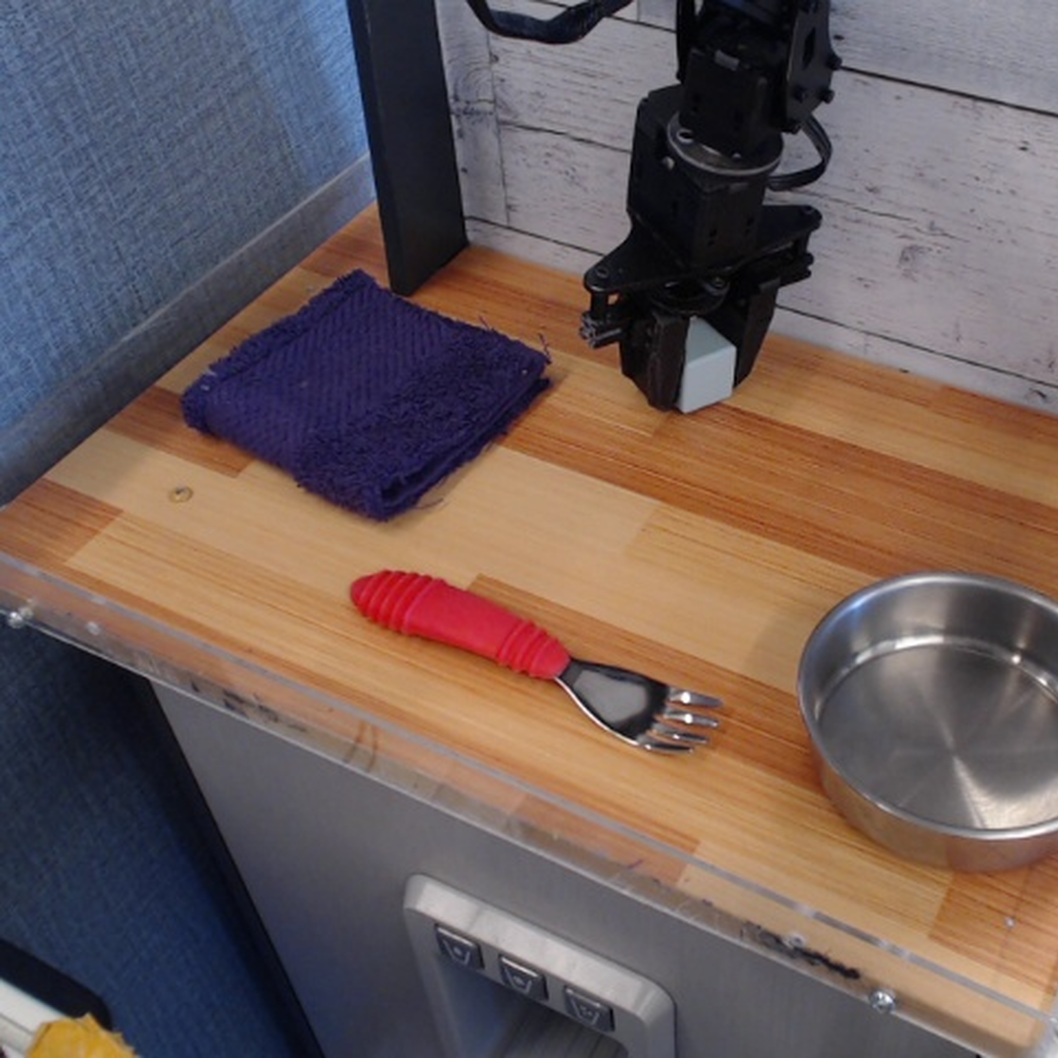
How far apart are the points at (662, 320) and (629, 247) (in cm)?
2.9
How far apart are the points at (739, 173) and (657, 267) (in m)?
0.050
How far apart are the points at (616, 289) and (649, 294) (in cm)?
2.0
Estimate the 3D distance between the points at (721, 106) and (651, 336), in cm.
8.8
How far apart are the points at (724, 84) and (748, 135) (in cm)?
1.8
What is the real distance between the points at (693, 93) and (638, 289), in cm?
7.6
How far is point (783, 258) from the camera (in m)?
0.520
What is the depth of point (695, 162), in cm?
44.4
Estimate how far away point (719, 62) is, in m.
0.426
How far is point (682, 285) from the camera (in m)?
0.501
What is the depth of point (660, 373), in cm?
50.4
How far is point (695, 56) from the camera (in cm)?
42.8
